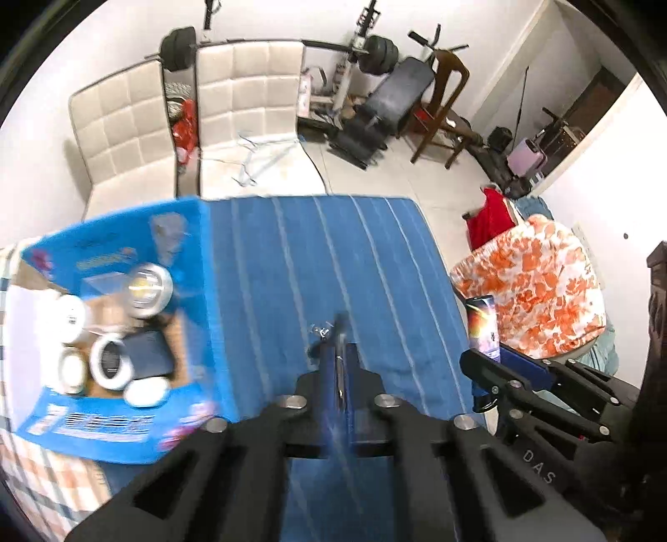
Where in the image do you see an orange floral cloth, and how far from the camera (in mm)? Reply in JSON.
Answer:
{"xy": [537, 284], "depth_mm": 541}

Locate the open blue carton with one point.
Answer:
(200, 325)

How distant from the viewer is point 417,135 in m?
1.991

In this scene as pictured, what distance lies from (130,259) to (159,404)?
0.603 feet

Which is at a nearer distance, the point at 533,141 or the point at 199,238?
the point at 199,238

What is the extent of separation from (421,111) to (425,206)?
81.9cm

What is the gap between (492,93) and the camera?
1.696m

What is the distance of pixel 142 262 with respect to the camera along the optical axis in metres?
0.262

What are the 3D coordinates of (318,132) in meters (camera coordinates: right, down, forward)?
(-0.127, -1.088, 1.617)

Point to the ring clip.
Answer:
(319,331)

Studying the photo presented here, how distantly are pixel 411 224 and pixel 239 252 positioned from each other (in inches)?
12.17

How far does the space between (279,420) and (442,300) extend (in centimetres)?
39.6

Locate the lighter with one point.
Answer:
(482, 329)

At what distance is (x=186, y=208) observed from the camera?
0.786ft

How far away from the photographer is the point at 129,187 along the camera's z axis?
2.189 feet

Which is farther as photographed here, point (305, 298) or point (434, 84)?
point (434, 84)

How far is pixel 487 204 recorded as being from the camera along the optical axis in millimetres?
1390

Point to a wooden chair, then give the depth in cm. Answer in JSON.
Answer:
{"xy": [441, 99], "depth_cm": 132.7}

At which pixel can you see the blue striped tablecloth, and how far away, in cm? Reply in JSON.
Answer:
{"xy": [333, 249], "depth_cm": 39.4}

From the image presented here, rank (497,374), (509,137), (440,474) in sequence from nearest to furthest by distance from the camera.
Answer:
1. (440,474)
2. (497,374)
3. (509,137)

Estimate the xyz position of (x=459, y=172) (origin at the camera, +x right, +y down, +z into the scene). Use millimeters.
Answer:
(1099, -985, 1933)

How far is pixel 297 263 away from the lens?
0.369 metres

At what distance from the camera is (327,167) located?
4.950ft
